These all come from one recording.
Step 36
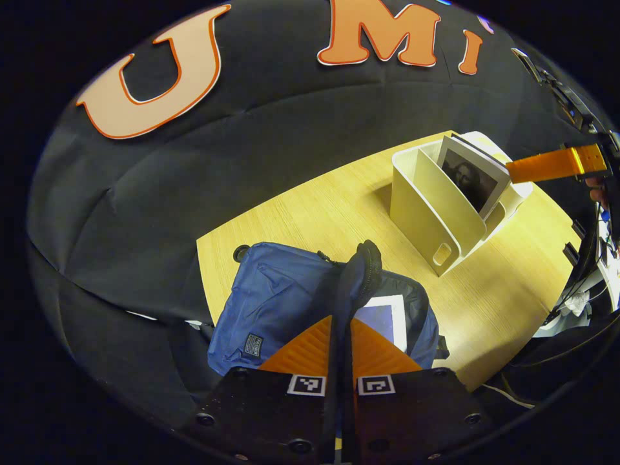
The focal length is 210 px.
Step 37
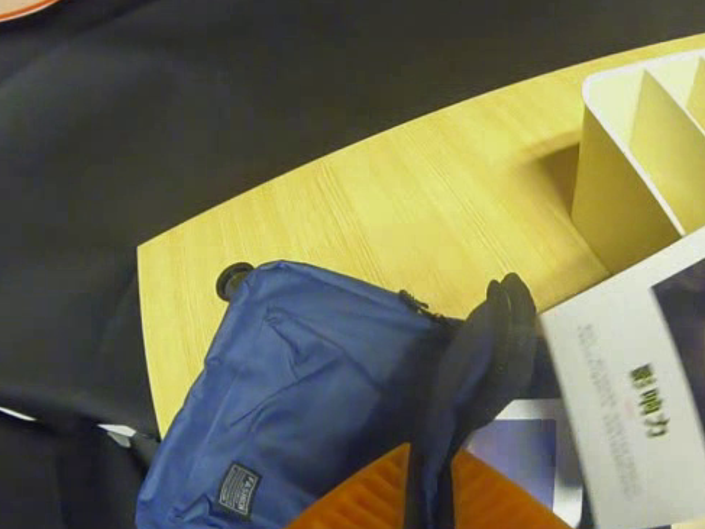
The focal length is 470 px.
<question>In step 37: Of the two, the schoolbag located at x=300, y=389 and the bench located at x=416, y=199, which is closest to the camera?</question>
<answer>the schoolbag</answer>
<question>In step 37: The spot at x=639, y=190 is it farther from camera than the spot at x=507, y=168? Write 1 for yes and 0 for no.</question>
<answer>0</answer>
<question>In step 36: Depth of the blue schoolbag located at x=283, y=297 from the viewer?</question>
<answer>343 mm</answer>
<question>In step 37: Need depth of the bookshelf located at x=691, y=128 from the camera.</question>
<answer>294 mm</answer>
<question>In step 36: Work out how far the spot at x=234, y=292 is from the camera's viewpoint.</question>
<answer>350 mm</answer>
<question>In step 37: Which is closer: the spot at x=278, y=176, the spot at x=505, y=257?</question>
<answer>the spot at x=505, y=257</answer>
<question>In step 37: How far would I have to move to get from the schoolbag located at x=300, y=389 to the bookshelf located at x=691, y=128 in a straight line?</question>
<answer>412 mm</answer>
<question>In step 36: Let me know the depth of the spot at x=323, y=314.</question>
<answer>319 mm</answer>
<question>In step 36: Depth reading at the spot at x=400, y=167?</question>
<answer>382 mm</answer>
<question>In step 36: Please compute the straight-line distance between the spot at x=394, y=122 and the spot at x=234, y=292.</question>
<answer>663 mm</answer>
